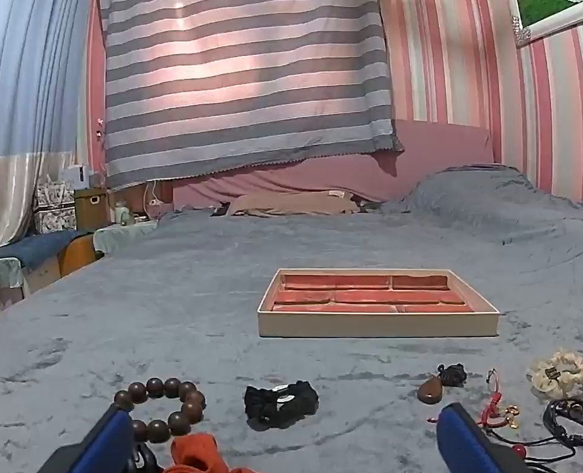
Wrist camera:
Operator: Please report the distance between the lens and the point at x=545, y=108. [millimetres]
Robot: 1551 mm
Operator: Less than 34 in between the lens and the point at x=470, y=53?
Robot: No
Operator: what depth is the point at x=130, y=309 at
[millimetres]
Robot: 580 mm
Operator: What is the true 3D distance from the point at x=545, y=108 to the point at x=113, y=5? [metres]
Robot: 2.659 m
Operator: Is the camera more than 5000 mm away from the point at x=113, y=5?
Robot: No
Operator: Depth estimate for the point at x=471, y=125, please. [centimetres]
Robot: 221.6 cm
